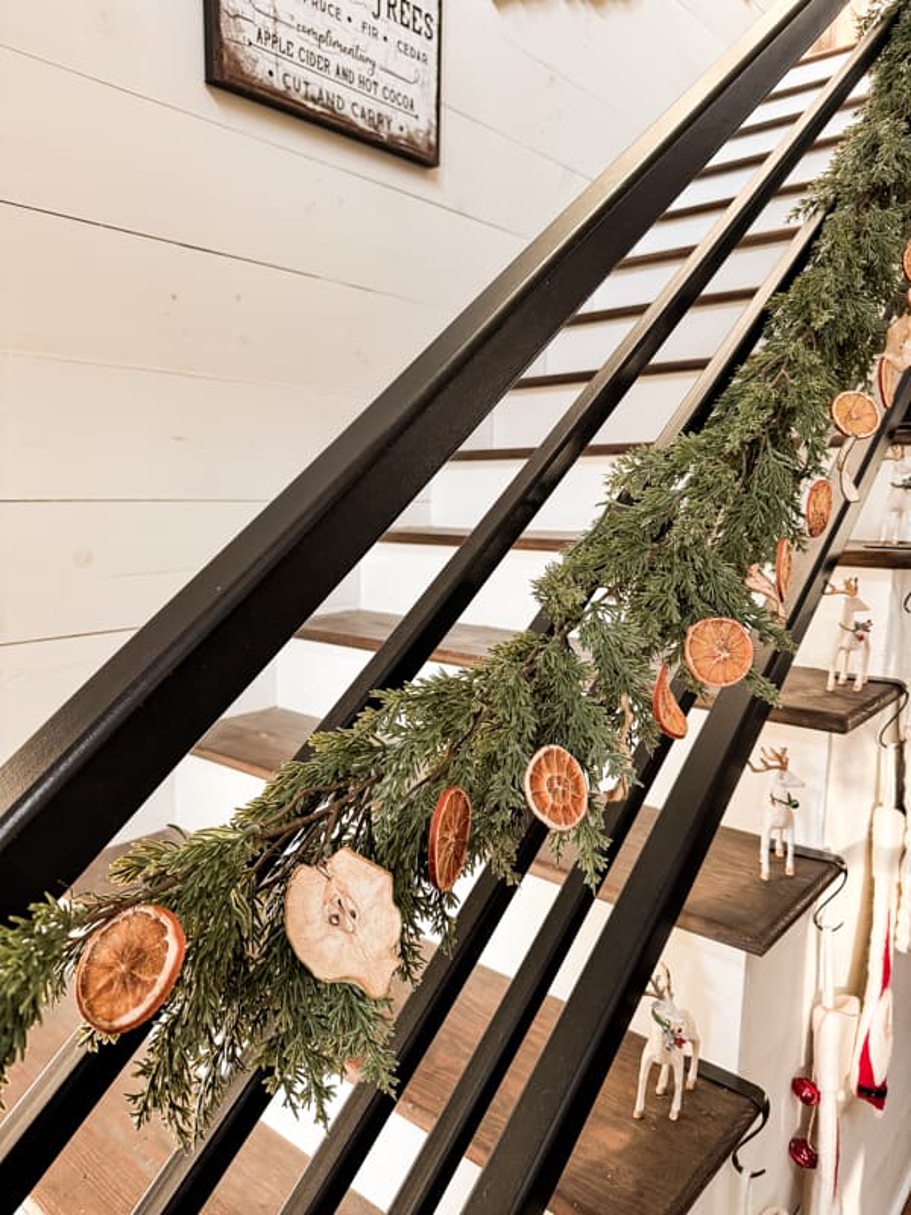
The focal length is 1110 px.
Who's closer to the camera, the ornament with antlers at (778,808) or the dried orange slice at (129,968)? The dried orange slice
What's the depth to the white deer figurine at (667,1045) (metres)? 1.02 meters
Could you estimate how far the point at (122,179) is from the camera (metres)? 1.38 meters
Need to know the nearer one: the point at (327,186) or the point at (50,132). The point at (50,132)
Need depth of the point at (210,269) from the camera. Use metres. 1.49 meters
